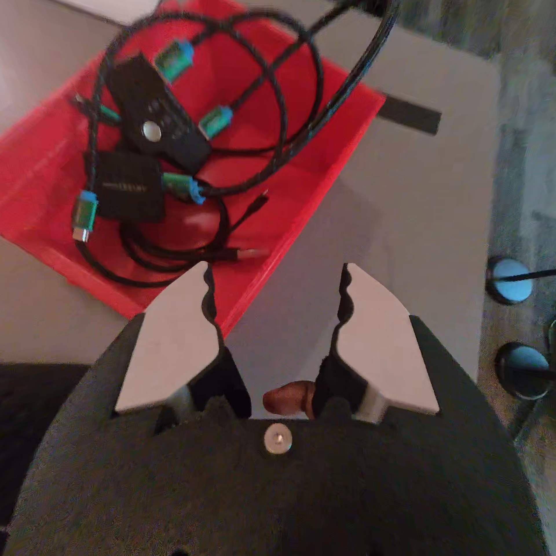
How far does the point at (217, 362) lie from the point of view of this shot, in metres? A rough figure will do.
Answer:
0.07 metres
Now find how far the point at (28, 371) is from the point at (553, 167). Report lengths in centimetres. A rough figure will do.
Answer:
220 centimetres
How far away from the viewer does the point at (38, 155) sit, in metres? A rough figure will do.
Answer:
0.19 metres
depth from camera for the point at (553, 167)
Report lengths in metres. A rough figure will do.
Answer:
1.31 metres
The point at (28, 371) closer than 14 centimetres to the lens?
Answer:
no
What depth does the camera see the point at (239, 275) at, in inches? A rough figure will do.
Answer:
11 inches
